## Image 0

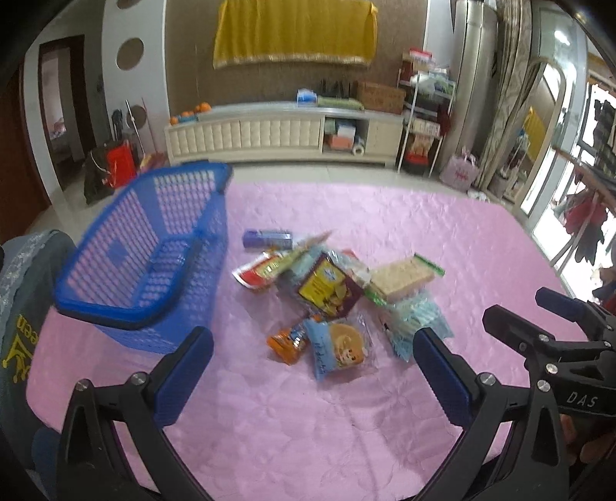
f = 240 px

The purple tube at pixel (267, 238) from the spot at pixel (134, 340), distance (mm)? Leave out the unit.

219

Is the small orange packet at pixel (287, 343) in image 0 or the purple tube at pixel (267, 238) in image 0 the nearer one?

small orange packet

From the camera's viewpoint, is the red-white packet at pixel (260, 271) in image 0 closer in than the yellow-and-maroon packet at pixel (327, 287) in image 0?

no

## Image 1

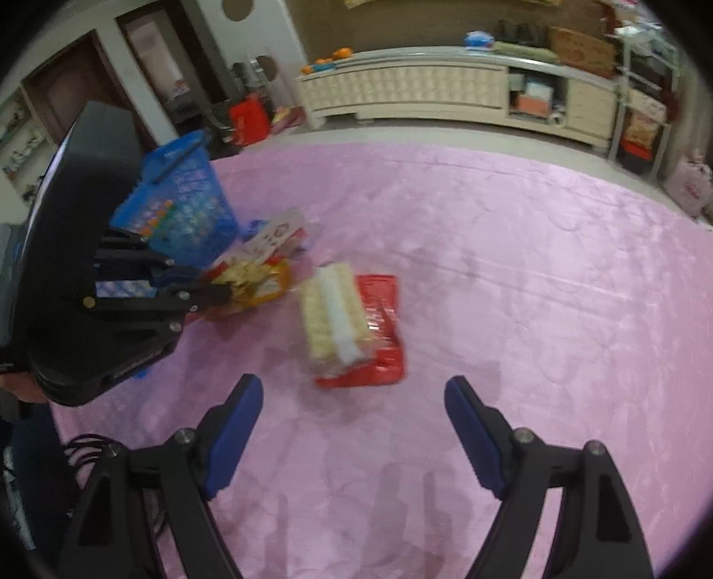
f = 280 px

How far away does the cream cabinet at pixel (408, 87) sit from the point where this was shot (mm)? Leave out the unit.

1061

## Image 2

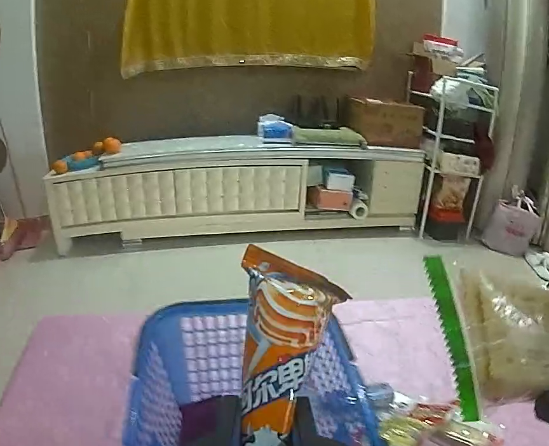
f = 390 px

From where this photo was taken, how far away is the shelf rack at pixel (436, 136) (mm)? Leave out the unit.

1556

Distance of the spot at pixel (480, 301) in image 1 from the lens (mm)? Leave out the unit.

175

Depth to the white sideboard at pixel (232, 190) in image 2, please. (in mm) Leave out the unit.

1528

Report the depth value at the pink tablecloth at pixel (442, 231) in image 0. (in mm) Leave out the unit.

398

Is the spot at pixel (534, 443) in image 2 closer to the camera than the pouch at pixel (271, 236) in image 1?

no

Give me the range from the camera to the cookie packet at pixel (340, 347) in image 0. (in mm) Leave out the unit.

216

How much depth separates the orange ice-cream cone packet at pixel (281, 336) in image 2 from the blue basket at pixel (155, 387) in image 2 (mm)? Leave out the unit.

176

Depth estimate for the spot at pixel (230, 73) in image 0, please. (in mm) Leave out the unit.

1188

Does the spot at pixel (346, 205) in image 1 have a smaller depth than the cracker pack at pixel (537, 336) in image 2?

no

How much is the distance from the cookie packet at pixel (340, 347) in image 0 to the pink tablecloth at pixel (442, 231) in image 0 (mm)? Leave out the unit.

318

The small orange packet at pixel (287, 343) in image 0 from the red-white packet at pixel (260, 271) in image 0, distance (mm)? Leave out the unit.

93

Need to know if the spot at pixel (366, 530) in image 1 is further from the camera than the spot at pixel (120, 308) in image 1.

yes

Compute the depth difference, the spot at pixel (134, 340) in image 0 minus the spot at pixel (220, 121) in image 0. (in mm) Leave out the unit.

-1020

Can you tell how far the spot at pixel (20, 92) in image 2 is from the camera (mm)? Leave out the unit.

1430

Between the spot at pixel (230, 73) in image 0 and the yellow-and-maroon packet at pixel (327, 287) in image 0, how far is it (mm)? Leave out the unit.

1720

